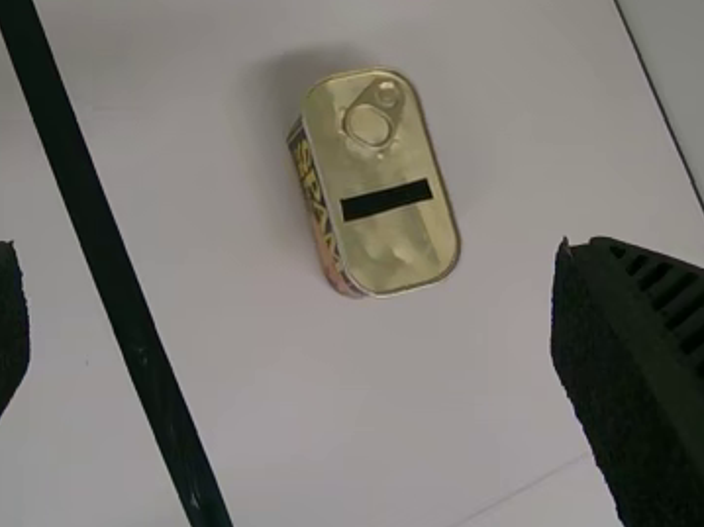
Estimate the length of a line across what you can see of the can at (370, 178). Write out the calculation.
Real span ≈ 10.0 cm
Opposite edges: (341, 73), (401, 290)
Span in pixels = √((401 - 341)² + (290 - 73)²) = 225 px
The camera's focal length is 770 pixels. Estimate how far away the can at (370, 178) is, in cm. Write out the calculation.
Distance from the camera = focal length · real span / span in pixels = 770 · 10.0 / 225 = 34.2 cm
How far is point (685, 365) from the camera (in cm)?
8.4
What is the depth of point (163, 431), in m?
0.35
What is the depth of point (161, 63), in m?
0.37
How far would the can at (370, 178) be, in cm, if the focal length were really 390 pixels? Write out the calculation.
Distance from the camera = focal length · real span / span in pixels = 390 · 10.0 / 225 = 17.3 cm
